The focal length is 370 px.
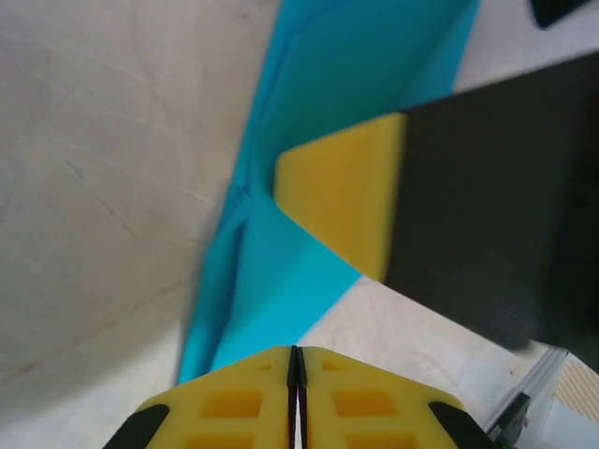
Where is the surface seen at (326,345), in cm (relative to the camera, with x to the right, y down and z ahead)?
(1.3, 4.8, 14.6)

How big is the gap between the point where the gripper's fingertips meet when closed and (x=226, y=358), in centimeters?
2.9

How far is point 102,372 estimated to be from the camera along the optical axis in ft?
0.290

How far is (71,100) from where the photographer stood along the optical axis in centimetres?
6.9

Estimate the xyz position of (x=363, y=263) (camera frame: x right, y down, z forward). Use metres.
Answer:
(0.015, 0.008, 0.079)

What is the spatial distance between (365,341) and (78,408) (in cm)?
11.4

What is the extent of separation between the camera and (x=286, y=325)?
126 mm

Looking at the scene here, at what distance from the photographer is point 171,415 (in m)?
0.060

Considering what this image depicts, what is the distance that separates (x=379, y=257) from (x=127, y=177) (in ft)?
0.186

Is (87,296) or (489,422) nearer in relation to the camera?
(87,296)

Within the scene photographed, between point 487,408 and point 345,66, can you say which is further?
point 487,408

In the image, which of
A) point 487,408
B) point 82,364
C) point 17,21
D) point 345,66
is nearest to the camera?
point 17,21

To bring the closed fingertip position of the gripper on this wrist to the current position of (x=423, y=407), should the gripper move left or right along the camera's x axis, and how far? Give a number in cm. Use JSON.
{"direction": "right", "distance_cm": 2.1}

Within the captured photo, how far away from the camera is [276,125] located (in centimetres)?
10.0

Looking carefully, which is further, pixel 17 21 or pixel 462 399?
pixel 462 399

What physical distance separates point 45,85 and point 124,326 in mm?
55

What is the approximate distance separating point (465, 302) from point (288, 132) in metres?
0.063

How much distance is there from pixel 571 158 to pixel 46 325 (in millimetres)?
108

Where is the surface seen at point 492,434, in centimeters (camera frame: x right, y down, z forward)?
(20.5, 21.5, 37.4)

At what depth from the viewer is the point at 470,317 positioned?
0.074m

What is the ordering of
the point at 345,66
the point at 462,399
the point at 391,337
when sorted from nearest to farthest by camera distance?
the point at 345,66 → the point at 391,337 → the point at 462,399

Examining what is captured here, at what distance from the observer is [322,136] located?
112mm

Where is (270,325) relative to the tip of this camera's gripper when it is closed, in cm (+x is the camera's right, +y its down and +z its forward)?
(-0.9, -0.3, 2.7)

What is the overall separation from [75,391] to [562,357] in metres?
0.670

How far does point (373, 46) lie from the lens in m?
0.116

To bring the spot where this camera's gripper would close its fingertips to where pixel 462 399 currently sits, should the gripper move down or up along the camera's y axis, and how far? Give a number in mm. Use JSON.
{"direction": "down", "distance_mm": 102}

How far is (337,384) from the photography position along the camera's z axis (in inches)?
2.73
